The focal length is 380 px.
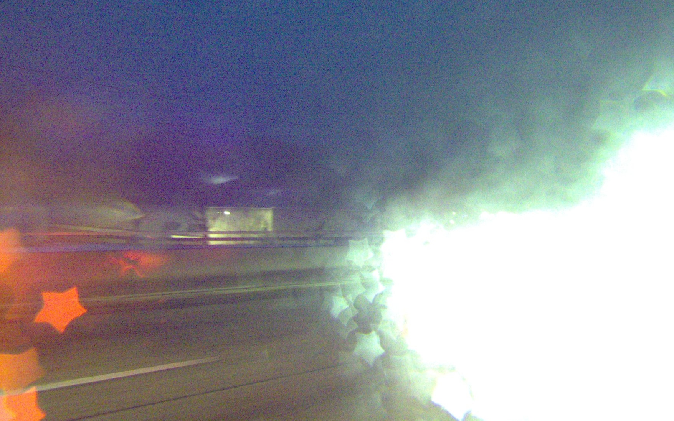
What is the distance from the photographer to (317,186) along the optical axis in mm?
43112

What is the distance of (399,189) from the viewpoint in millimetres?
46201

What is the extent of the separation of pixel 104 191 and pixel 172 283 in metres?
32.3

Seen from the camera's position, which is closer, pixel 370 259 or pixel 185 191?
pixel 370 259

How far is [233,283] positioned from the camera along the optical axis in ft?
24.4

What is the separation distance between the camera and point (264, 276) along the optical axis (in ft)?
25.7

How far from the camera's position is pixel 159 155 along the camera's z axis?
119 feet

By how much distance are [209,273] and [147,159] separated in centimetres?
3357

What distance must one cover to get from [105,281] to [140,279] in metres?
0.54

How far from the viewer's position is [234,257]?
7606 millimetres

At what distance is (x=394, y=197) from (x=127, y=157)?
96.3 feet

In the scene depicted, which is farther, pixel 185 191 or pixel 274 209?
pixel 274 209

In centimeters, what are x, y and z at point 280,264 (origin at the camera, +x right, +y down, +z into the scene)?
(-121, 112, 807)

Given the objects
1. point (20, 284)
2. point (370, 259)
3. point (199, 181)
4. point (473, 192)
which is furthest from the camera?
point (473, 192)

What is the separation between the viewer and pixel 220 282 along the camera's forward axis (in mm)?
7339

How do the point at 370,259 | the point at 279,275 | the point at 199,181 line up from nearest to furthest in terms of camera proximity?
the point at 279,275 → the point at 370,259 → the point at 199,181

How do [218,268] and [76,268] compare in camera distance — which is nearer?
[76,268]

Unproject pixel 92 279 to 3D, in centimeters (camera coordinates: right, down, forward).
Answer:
(-412, 112, 626)

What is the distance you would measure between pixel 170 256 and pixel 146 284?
634 mm

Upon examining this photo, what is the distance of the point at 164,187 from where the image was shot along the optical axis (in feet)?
118

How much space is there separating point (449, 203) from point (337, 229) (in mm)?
40430

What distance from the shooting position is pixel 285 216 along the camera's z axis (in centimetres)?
5661

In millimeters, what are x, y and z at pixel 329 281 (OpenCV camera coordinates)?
(-164, 1535, 8480)
